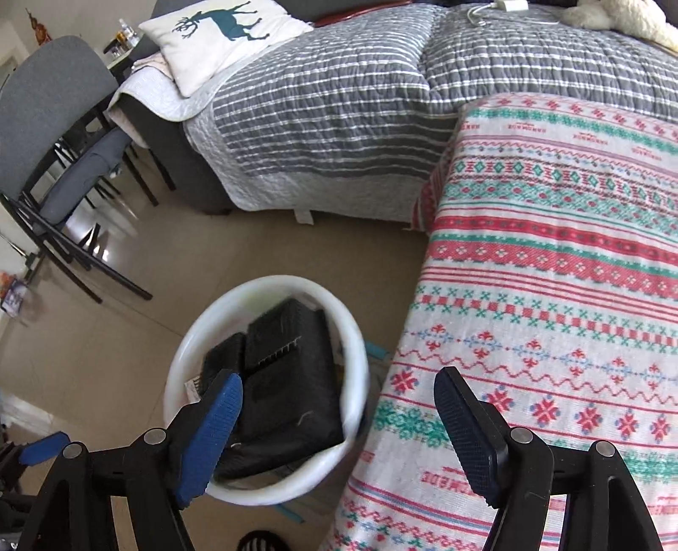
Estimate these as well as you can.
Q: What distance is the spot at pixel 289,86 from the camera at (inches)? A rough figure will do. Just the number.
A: 16
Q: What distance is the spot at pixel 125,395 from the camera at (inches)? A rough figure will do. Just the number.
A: 24
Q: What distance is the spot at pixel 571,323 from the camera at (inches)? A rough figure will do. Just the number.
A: 6
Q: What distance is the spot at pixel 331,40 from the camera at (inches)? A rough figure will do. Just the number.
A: 17
